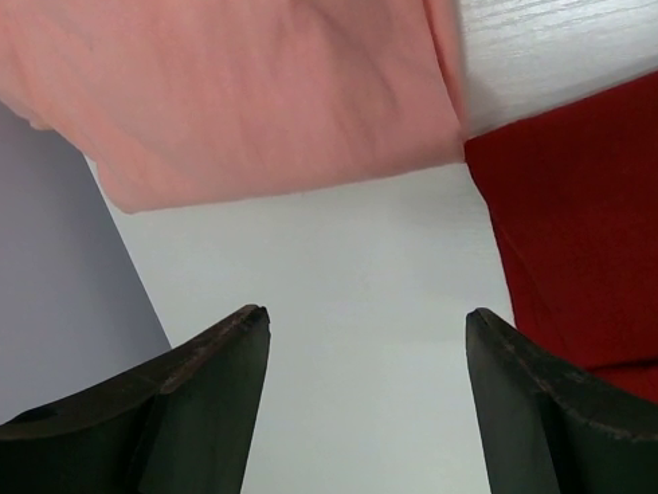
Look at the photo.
What distance along the pointing axis separates the jaws from the pink cloth at (220, 63) (centimetres)? Answer in a sentence.
Answer: The approach depth from the fingertips to the pink cloth at (220, 63) is about 8.6 cm.
In the photo, does the pink cloth at (220, 63) appear to the left of the hand? Reply YES or NO.
Answer: YES
